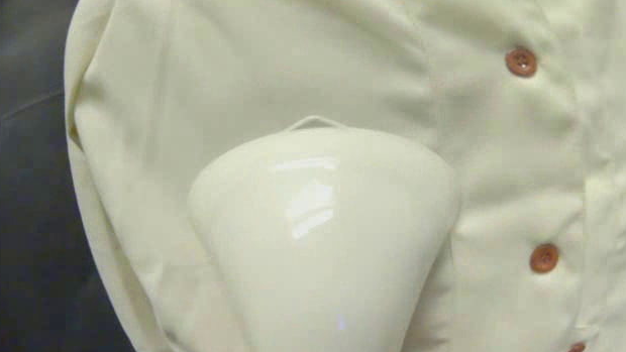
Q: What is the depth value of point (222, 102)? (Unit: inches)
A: 6.2 in
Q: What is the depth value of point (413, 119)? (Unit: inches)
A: 5.6 in
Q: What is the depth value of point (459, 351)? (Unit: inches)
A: 5.3 in
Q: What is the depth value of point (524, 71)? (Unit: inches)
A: 5.2 in
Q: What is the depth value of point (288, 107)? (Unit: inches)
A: 6.0 in
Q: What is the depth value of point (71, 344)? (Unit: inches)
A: 7.1 in
